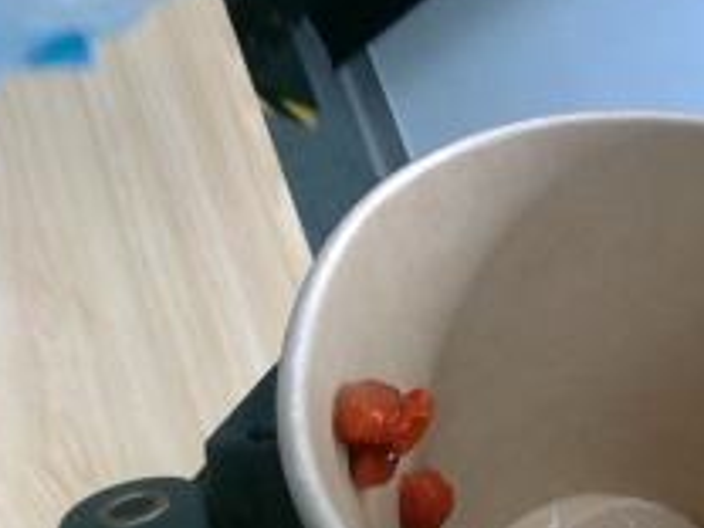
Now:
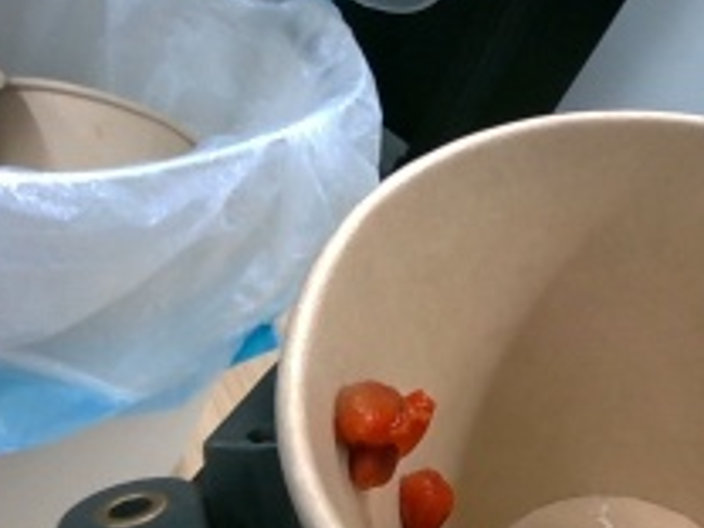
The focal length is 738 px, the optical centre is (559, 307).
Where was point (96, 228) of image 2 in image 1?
out of view
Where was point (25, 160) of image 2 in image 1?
out of view
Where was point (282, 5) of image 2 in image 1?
out of view
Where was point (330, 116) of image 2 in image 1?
out of view
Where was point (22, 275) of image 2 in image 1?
out of view
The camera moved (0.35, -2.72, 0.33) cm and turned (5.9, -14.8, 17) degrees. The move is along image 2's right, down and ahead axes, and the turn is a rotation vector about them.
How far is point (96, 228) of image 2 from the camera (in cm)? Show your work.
Same point in image 1: out of view, so can't triangulate
Depth by eye: about 16.2 cm
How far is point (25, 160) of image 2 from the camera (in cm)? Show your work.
Same point in image 1: out of view, so can't triangulate
Depth by eye: about 24.2 cm
